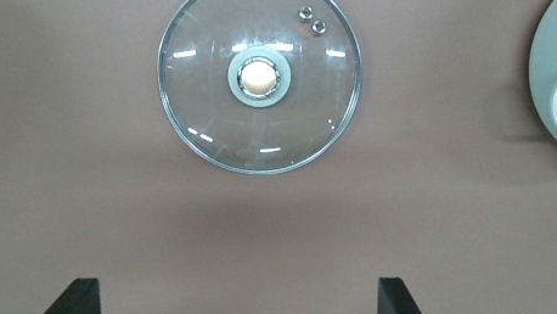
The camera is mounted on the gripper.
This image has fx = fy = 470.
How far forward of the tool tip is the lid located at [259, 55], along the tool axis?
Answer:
approximately 0.384 metres
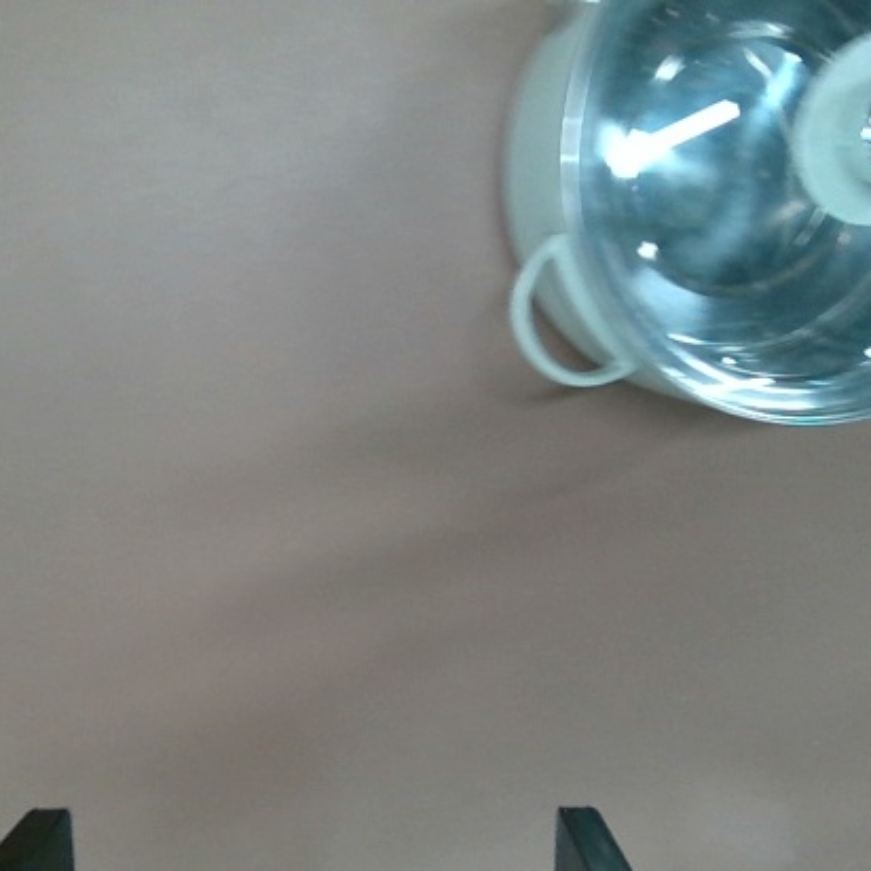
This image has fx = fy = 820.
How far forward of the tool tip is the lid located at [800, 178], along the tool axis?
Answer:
approximately 0.190 metres
